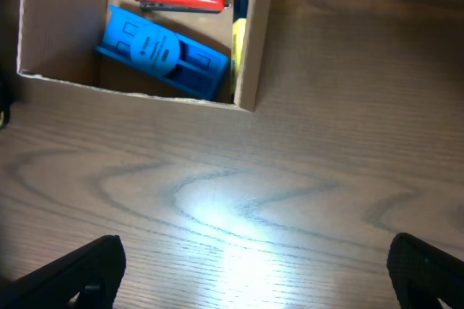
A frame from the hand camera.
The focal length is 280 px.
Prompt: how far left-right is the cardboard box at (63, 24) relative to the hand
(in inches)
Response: Looks like 7 inches to the left.

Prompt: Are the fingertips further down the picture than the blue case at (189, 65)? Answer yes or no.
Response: Yes.

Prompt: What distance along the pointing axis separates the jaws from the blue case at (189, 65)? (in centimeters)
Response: Still 23 centimeters.

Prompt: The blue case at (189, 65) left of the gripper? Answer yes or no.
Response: Yes.

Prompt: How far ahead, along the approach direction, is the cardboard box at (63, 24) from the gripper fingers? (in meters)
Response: About 0.22 meters along the axis.

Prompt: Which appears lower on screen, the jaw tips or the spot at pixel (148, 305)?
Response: In the image, the spot at pixel (148, 305) appears lower than the jaw tips.

